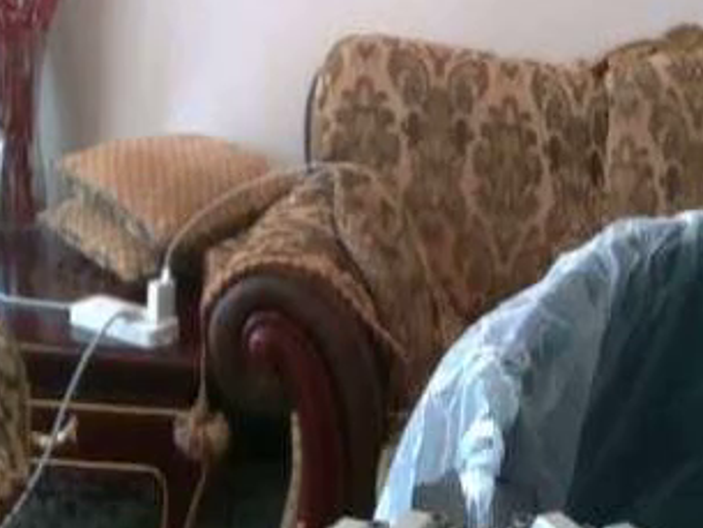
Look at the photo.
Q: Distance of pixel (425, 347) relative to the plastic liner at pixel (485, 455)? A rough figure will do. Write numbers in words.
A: four feet
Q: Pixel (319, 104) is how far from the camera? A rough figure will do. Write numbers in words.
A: six feet
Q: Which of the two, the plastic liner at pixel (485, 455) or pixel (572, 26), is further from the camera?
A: pixel (572, 26)
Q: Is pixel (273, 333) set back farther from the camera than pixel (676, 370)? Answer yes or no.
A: yes
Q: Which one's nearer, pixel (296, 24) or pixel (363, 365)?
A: pixel (363, 365)
